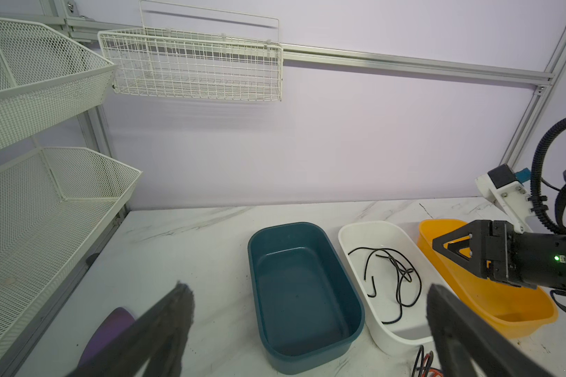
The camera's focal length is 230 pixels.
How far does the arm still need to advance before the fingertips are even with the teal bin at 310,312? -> Around 20.2 centimetres forward.
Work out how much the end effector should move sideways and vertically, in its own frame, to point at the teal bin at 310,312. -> Shift 0.1 centimetres left and 31.8 centimetres down.
